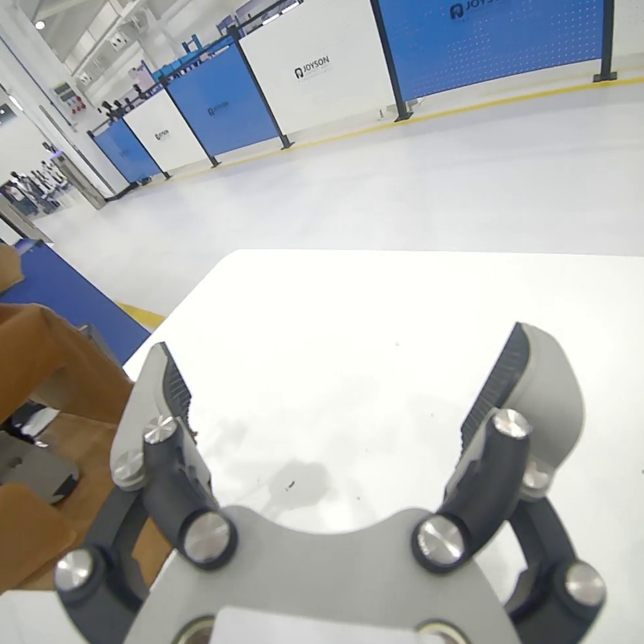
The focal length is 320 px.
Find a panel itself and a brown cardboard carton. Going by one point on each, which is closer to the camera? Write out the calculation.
Panel itself: pixel (453, 40), depth ≈ 225.3 cm
Brown cardboard carton: pixel (0, 345), depth ≈ 9.9 cm
Comparison: 9.9 < 225.3
Closer: brown cardboard carton
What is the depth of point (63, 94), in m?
4.223
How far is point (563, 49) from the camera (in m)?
2.017
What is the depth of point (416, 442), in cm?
31.7
